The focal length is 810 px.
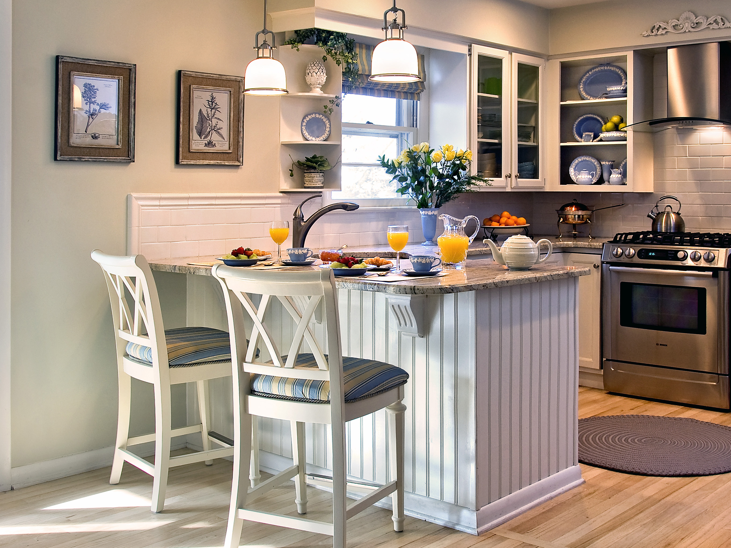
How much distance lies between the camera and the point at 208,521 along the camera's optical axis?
3031 millimetres

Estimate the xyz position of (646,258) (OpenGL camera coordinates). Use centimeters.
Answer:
(170, 9, -487)

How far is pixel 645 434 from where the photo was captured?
414 cm

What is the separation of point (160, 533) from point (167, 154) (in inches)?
70.1

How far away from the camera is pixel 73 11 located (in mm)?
3509

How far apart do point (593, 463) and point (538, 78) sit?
3.00 m

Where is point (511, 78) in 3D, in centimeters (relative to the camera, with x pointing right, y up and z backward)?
(98, 132, -545)

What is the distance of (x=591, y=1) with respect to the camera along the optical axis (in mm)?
5436

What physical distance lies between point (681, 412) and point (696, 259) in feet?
2.89

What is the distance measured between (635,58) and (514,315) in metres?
3.06

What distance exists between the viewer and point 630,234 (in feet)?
16.8

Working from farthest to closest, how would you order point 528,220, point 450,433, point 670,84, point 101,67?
1. point 528,220
2. point 670,84
3. point 101,67
4. point 450,433

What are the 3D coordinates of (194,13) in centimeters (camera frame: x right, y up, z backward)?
(-82, 125, -393)

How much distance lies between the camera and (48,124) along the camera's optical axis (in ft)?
11.4

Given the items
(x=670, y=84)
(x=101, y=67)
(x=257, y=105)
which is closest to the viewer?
(x=101, y=67)

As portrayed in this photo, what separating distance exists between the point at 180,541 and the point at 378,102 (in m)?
3.20

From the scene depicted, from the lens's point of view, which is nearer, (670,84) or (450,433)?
(450,433)

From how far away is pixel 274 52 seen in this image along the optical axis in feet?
14.1

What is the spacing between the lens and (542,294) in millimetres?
3198

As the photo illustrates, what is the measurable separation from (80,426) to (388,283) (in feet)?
5.75

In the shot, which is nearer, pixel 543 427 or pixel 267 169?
pixel 543 427

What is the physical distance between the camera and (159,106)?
3836 mm

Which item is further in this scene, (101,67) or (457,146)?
(457,146)
